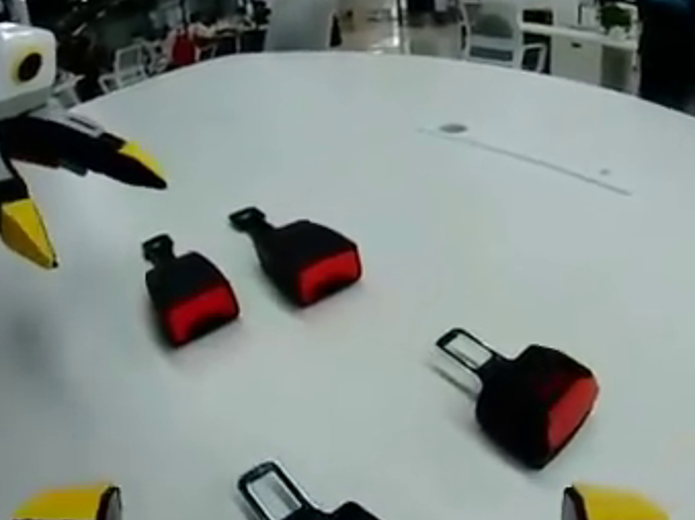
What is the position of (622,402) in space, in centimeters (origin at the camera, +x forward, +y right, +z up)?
(19.4, 15.2, -7.3)

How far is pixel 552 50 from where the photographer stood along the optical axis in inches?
91.21

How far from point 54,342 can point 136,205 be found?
0.232 metres

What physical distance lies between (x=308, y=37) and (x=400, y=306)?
5.641 feet

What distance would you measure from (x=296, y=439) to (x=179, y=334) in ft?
0.341

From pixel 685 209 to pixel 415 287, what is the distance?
1.135ft

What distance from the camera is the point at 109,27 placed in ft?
16.461

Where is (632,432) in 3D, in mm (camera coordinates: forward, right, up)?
(177, 150, -85)

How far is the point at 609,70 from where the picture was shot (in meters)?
2.127

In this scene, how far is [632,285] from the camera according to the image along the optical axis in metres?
0.275

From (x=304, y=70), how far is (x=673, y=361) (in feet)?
3.728

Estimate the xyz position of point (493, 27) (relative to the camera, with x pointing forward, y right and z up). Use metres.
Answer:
(2.418, 0.951, 1.525)

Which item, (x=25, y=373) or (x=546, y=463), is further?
(x=25, y=373)

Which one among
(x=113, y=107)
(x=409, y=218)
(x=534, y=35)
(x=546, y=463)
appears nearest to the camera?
(x=546, y=463)

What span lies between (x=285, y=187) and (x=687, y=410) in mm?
408

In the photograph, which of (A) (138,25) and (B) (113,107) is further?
(A) (138,25)

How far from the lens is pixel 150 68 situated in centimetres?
451.8

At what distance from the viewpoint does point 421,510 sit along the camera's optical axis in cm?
16.2

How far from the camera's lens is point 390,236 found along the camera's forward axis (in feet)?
1.147

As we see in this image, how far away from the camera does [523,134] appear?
1.818ft

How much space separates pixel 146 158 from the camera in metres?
0.303

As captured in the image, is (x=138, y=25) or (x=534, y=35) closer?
(x=534, y=35)

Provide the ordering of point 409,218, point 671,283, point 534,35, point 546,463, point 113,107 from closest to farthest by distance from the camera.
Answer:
point 546,463
point 671,283
point 409,218
point 113,107
point 534,35
